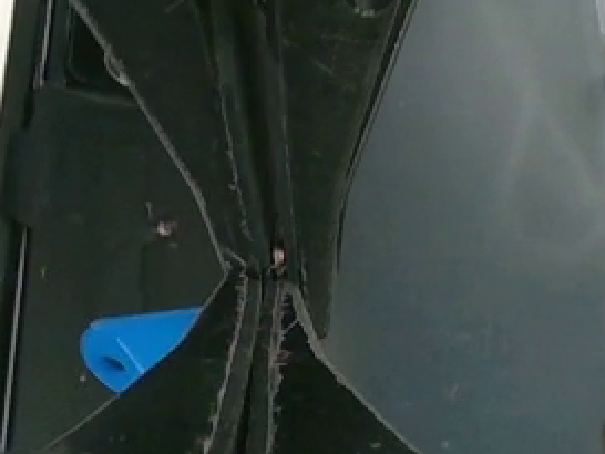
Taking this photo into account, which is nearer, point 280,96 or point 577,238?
point 280,96

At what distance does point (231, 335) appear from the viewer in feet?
0.375

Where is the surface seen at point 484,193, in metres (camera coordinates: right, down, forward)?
(0.140, -0.026, 0.674)

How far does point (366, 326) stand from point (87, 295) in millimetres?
189

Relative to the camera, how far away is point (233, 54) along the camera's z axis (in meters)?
0.128

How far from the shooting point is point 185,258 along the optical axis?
0.518 m

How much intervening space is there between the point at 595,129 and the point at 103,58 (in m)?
0.454

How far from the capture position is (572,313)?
2.247 feet

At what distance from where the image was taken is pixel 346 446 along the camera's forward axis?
0.080 meters

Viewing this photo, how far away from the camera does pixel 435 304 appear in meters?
0.614

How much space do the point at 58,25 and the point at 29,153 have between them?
86 millimetres

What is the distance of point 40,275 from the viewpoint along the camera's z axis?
472mm

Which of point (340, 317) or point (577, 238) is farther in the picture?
point (577, 238)

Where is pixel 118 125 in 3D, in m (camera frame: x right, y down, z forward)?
(-0.110, -0.061, 0.519)

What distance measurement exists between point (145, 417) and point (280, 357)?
0.022 m

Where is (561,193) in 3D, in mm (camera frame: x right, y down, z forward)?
(214, -28, 721)

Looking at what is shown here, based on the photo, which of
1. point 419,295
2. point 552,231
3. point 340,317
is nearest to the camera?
point 340,317

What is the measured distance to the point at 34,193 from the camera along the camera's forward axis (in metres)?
0.483

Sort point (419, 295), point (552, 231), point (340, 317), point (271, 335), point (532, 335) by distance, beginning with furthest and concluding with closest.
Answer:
point (552, 231) > point (532, 335) > point (419, 295) > point (340, 317) > point (271, 335)

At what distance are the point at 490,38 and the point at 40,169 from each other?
16.34 inches

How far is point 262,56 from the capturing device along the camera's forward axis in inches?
5.51

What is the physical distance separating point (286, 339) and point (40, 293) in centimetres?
38.3
